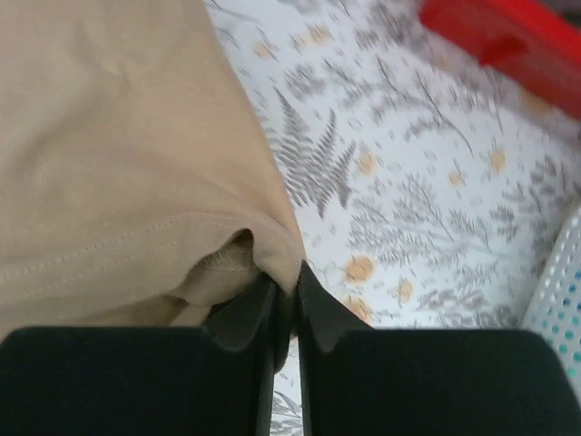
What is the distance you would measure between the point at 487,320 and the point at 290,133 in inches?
9.39

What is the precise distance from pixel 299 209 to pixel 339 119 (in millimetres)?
73

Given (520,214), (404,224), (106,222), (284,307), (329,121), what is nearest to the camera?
(284,307)

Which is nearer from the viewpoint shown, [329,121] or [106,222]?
[106,222]

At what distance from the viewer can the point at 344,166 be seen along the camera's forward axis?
270mm

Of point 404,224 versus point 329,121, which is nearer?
point 329,121

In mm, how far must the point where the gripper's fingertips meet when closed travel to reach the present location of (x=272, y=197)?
31

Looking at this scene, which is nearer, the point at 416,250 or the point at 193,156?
the point at 193,156

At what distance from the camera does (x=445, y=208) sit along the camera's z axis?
29.2 centimetres

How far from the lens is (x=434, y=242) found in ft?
0.965

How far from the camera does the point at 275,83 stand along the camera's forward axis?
25.1 cm

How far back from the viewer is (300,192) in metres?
0.265

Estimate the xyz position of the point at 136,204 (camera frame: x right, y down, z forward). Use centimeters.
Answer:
(-6.3, -0.7, 14.4)

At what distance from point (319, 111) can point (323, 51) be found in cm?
4.3

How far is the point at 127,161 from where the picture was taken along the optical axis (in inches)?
5.93

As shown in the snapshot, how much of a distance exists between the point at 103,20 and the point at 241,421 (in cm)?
17.3

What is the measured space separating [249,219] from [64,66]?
4.40 inches

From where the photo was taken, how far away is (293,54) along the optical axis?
252 mm

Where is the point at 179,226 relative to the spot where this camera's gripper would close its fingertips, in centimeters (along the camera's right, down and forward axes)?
(-3.9, -1.7, -2.0)

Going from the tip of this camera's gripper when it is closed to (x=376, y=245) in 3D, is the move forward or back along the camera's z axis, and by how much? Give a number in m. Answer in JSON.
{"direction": "forward", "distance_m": 0.134}

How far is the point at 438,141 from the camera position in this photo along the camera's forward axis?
284mm

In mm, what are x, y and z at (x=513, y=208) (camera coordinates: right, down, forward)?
(193, -12, 307)

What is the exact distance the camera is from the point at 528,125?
30.0cm

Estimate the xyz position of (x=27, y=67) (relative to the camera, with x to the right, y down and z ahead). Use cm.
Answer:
(-11.4, -6.7, 15.3)

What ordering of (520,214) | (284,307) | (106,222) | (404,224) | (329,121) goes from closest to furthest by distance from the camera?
(284,307) < (106,222) < (329,121) < (404,224) < (520,214)

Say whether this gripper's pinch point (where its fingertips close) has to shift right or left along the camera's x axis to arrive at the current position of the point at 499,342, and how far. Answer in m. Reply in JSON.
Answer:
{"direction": "right", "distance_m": 0.021}

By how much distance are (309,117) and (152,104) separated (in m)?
0.128
